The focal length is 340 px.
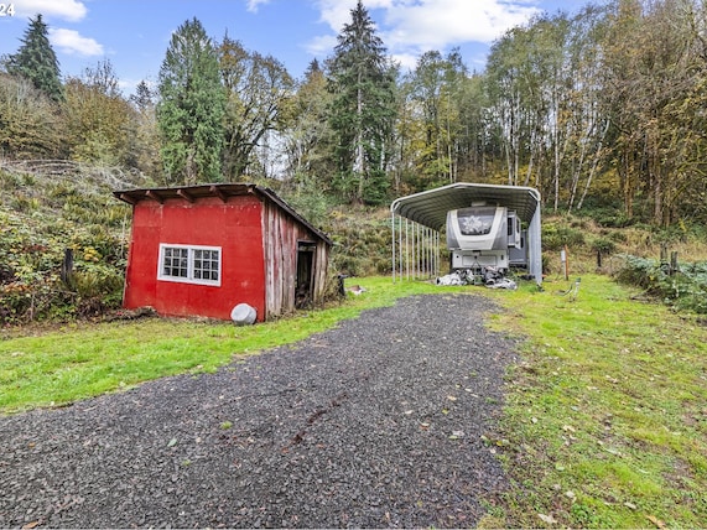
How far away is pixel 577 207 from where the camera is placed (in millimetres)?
19505

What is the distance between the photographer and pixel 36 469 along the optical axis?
2.18 metres

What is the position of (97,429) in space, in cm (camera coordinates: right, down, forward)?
(-203, 130, 269)

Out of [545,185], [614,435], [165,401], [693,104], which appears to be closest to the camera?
[614,435]

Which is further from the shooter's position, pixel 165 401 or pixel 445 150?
pixel 445 150

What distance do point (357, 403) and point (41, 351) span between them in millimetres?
4829

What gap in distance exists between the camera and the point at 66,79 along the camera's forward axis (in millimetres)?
24255

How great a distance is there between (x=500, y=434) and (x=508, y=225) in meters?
10.2

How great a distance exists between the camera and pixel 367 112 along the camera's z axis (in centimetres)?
2135

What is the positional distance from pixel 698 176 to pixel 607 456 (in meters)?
15.3

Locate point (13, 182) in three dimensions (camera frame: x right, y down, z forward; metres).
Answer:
(-11.91, -2.88, 11.90)

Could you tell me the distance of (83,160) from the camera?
1681 centimetres

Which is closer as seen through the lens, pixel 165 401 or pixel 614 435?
pixel 614 435

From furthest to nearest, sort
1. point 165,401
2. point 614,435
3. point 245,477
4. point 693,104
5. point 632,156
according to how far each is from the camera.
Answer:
point 632,156
point 693,104
point 165,401
point 614,435
point 245,477

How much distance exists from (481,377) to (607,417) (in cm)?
117

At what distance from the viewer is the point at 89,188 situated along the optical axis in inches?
524

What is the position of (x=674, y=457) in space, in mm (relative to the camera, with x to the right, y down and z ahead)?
(2279, 1368, 2392)

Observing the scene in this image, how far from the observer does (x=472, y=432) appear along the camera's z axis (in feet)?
8.67

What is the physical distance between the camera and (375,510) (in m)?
1.86

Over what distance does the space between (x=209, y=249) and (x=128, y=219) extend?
6.66 metres

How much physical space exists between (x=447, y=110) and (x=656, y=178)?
43.2ft

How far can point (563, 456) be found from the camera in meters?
2.36

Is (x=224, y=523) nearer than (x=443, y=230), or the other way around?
(x=224, y=523)
